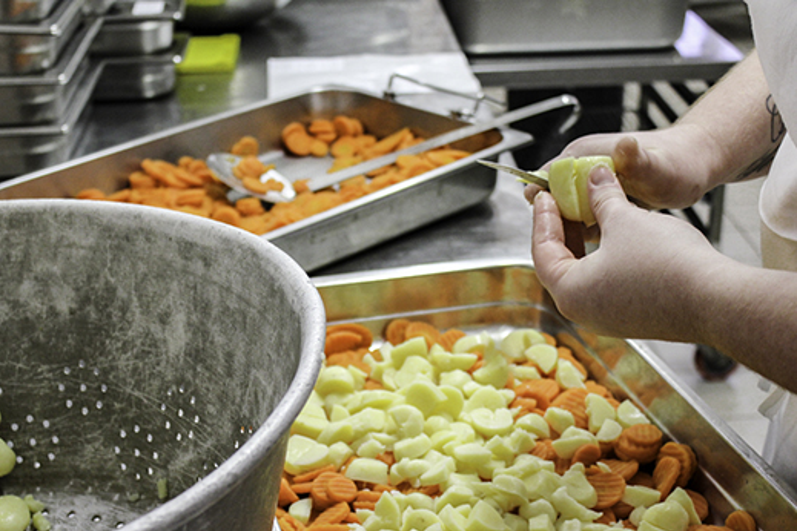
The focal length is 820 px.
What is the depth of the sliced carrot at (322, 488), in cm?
103.0
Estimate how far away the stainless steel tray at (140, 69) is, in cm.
222.7
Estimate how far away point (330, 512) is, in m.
1.000
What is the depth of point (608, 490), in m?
1.050
